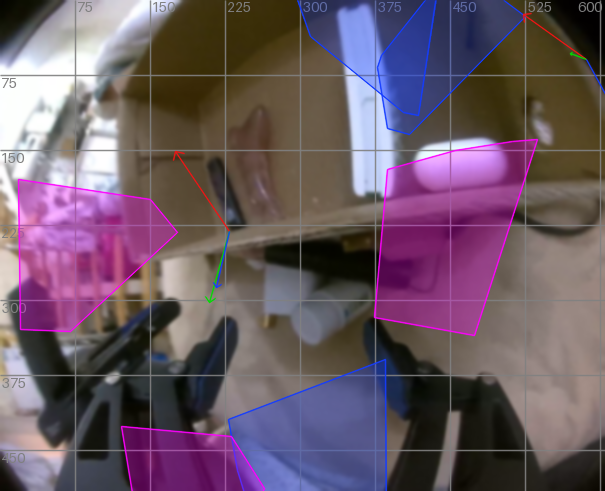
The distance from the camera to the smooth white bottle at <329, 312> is five inches.
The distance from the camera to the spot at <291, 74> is six inches.
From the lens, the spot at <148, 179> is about seven inches away.
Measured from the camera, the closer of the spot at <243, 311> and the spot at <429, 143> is the spot at <429, 143>.
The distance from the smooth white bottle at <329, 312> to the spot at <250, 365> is five inches.
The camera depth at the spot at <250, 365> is eight inches.
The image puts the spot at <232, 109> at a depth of eight inches.
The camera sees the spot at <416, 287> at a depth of five inches.
